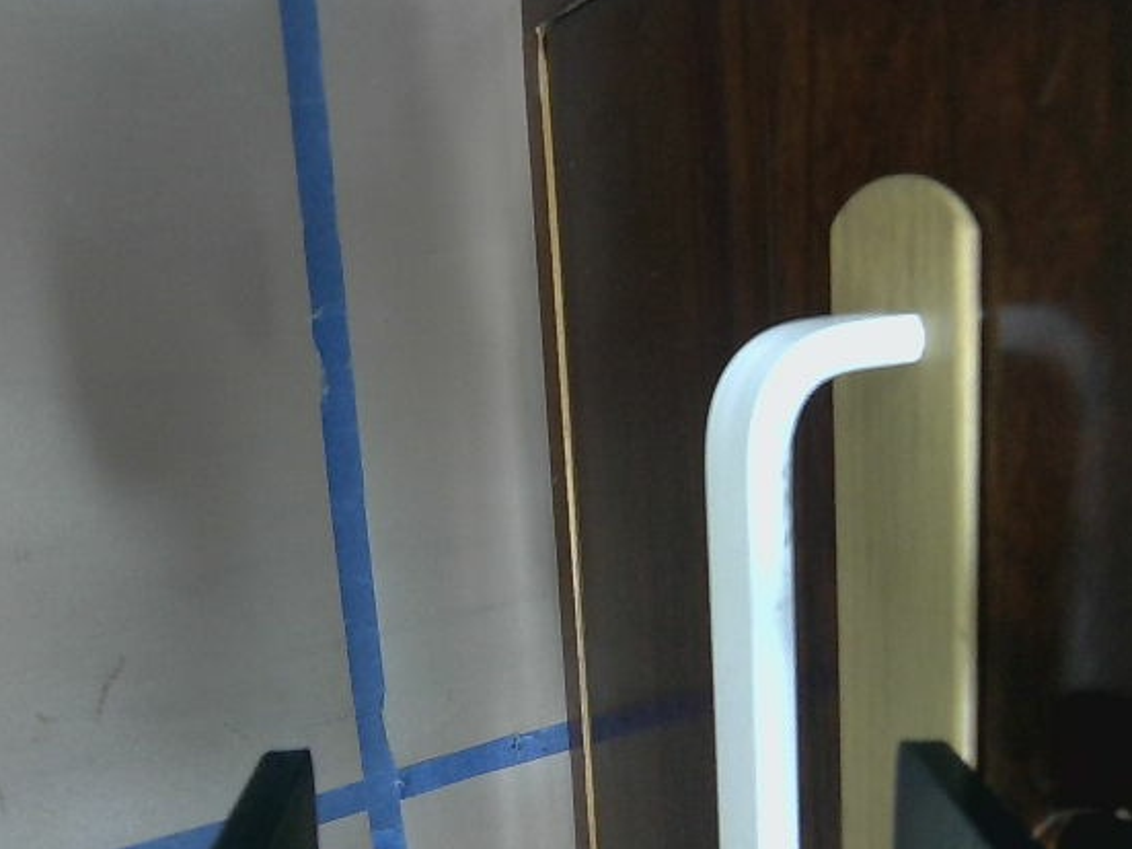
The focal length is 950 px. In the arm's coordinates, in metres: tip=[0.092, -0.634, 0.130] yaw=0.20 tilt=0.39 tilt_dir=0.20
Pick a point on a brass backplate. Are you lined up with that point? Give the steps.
Brass backplate: pixel (907, 547)
Going straight down, the gripper lands at: (397, 574)
Error right in the image ~ 0.044 m
Error up in the image ~ 0.037 m
Image right, in the arm's axes = (cos(yaw), sin(yaw)) = (cos(0.20), sin(0.20)) = (0.980, 0.199)
Image up, in the arm's axes = (-sin(yaw), cos(yaw)) = (-0.199, 0.980)
Move = error right * image right + error up * image up = 0.044 * (0.980, 0.199) + 0.037 * (-0.199, 0.980) = (0.036, 0.045) m
Goal = tip + move = (0.092, -0.634) + (0.036, 0.045) = (0.128, -0.589) m
Distance to move = sqrt(0.036**2 + 0.045**2) = 0.058 m
Lined up (within 0.02 m)? 0.058 >= 0.02, so no
